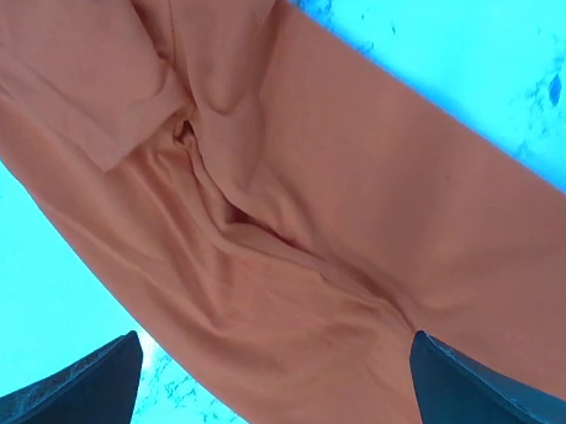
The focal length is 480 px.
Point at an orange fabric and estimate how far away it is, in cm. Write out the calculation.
Position in the image: (280, 210)
Edge pixels: (173, 355), (384, 72)
Size in the image = √((384 - 173)² + (355 - 72)²) = 353 px
Real size ≈ 20.0 cm
Distance from the camera = focal length · real size / size in the image = 480 · 20.0 / 353 = 27.2 cm
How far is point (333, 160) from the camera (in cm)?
26.3
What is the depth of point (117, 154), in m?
0.265
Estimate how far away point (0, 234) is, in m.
0.296
